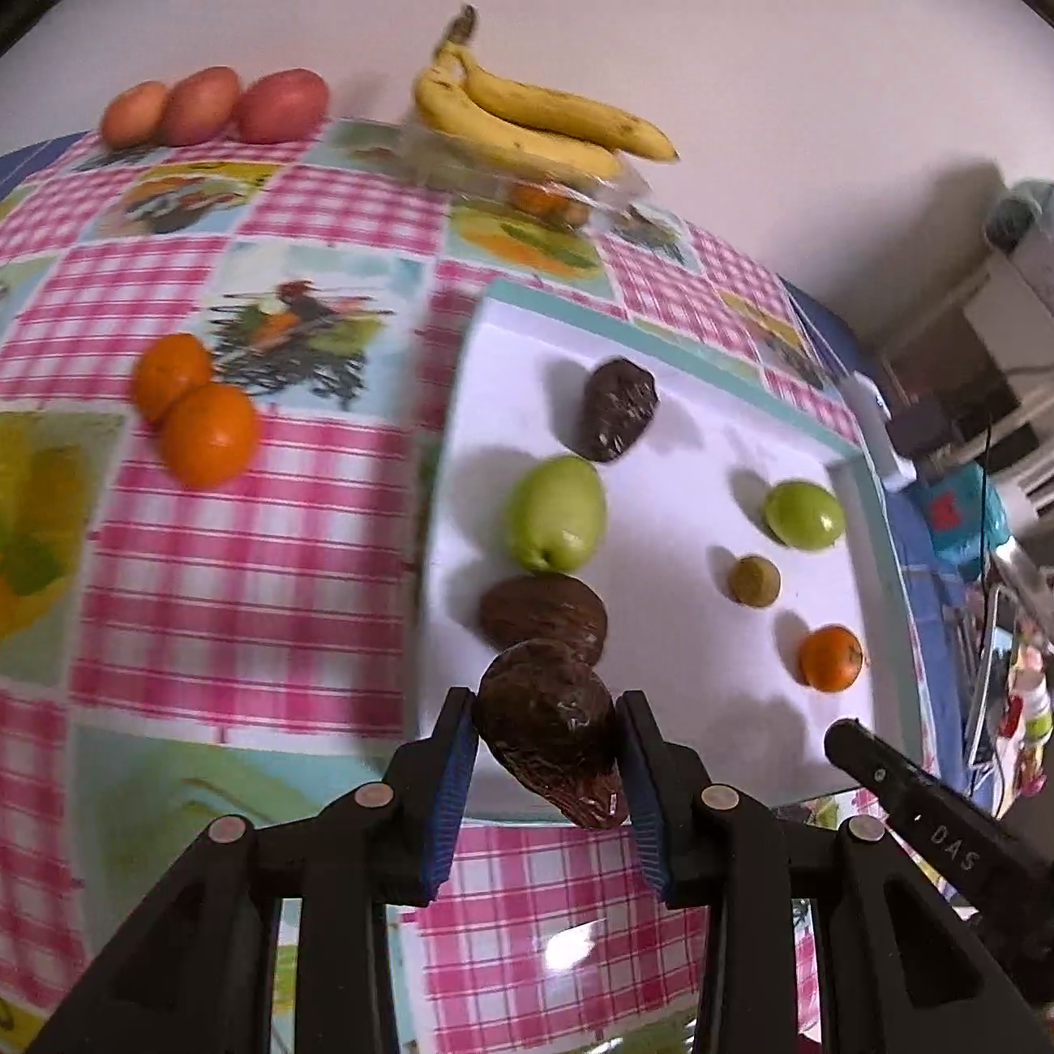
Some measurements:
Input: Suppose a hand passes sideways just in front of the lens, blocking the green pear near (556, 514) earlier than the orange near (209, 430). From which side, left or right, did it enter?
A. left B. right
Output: B
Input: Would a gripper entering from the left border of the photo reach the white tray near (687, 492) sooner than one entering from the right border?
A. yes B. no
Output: B
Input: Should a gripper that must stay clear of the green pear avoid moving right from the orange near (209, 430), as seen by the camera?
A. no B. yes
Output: B
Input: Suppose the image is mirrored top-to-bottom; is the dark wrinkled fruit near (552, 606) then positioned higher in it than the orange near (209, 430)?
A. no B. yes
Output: B
